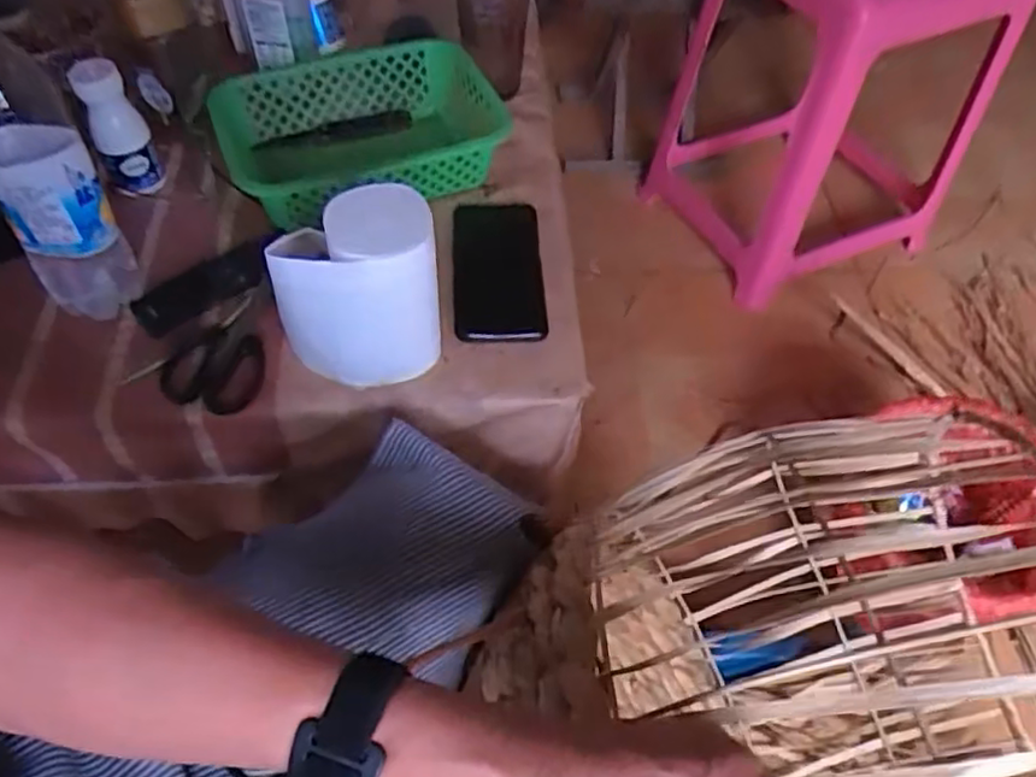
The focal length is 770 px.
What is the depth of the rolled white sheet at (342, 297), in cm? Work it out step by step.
Opposite edges: (362, 184), (362, 388)
Actual span ≈ 15.0 cm
Span in pixels = 388 − 184 = 204 px
Depth = focal length × actual span / span in pixels = 770 × 15.0 / 204 = 56.6 cm
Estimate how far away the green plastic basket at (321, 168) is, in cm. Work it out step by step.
Opposite edges: (223, 163), (502, 101)
Actual span ≈ 27.3 cm
Span in pixels = √((502 − 223)² + (163 − 101)²) = 286 px
Depth = focal length × actual span / span in pixels = 770 × 27.3 / 286 = 73.5 cm
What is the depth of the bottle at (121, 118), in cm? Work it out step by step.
Opposite edges: (84, 59), (149, 194)
Actual span ≈ 13.5 cm
Span in pixels = √((149 − 84)² + (194 − 59)²) = 150 px
Depth = focal length × actual span / span in pixels = 770 × 13.5 / 150 = 69.3 cm
